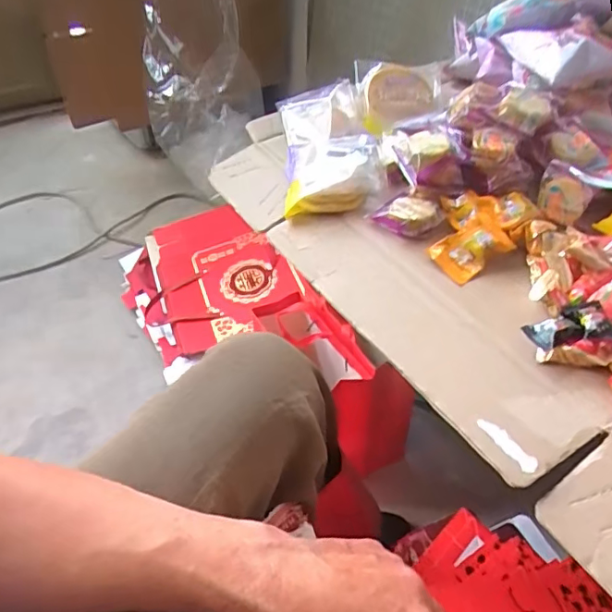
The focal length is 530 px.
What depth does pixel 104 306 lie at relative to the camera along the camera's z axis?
1.070 m

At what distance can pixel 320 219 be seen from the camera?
1.696ft

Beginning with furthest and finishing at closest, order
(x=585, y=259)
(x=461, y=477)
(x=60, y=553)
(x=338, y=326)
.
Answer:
(x=461, y=477), (x=338, y=326), (x=585, y=259), (x=60, y=553)

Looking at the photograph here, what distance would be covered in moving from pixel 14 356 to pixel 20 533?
878mm

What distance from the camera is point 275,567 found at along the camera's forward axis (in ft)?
0.899

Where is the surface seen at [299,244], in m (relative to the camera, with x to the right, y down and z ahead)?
(-0.007, -0.059, 0.507)

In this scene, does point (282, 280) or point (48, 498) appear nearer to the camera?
point (48, 498)

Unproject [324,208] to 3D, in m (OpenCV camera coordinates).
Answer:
(0.018, -0.094, 0.514)

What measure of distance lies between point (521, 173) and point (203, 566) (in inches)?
16.69

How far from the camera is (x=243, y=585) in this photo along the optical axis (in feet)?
0.877

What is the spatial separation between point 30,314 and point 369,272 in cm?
85.5

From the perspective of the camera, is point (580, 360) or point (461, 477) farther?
point (461, 477)

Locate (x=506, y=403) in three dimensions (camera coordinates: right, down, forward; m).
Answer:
(0.138, 0.067, 0.366)

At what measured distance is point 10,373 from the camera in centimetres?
103.8

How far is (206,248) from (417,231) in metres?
0.693

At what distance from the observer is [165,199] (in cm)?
138.3

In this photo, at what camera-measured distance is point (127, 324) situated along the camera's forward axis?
1048mm

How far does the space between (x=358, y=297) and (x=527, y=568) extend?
1.094 ft

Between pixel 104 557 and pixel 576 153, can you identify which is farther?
pixel 576 153

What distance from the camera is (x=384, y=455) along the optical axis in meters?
0.780

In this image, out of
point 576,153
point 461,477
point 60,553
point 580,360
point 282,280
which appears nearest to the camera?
point 60,553

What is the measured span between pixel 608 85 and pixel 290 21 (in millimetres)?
1017

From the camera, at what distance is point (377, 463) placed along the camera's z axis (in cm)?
78.3
